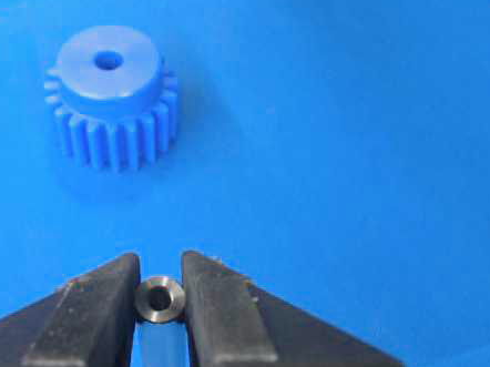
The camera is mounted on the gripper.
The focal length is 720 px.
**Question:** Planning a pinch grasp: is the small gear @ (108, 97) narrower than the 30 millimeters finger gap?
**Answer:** no

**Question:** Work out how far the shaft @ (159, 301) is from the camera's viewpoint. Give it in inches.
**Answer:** 6.1 inches

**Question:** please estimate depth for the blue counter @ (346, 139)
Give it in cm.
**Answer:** 35.8 centimeters

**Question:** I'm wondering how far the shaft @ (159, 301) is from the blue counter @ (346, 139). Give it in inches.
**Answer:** 9.1 inches

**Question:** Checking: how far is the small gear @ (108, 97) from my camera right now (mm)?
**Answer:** 312 millimeters

